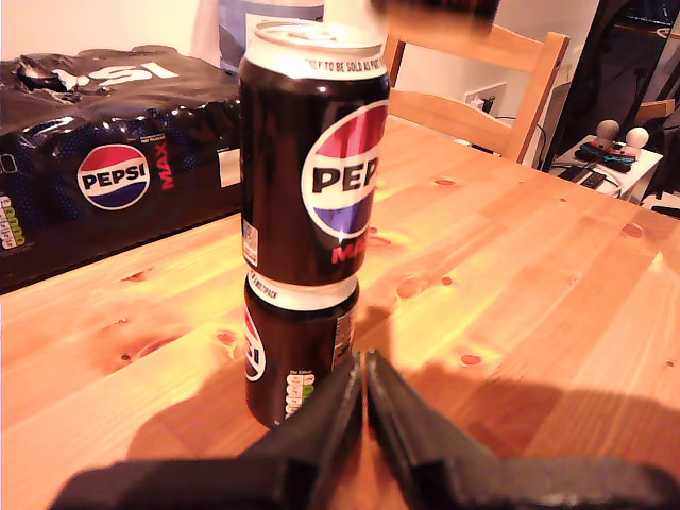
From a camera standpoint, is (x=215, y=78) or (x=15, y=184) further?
(x=215, y=78)

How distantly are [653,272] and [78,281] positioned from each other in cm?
55.7

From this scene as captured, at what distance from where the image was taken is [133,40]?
0.65 metres

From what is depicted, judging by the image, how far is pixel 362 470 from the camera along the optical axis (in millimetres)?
289

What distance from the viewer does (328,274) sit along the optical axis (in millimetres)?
231

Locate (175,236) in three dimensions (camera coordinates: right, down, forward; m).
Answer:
(-0.169, -0.024, 0.475)

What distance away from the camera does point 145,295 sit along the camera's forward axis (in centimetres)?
39.8

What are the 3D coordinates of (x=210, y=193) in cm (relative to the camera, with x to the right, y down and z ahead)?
(-13.8, -6.8, 48.6)

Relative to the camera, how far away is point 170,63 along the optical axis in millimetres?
559

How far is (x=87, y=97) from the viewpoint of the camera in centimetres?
43.5

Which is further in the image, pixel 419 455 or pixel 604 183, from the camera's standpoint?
pixel 604 183

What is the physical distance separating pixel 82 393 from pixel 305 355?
162mm

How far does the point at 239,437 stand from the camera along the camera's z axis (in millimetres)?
297

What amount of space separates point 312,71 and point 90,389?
258 mm

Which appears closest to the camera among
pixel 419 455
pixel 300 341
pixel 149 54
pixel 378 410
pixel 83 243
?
pixel 419 455

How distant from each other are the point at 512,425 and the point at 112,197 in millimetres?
365

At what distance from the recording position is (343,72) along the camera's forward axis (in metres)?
0.18

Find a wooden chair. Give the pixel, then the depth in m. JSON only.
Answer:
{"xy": [459, 107], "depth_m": 0.870}
